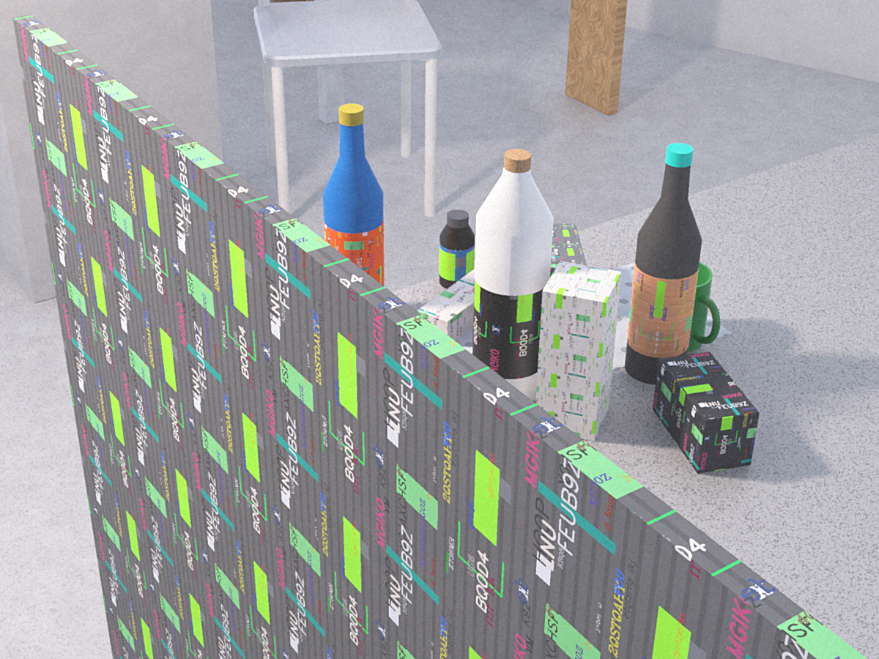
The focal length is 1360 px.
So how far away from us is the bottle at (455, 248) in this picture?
184 centimeters

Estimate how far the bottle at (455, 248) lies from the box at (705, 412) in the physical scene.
48 centimeters

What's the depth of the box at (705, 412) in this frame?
150 centimeters

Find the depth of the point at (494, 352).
160 centimeters

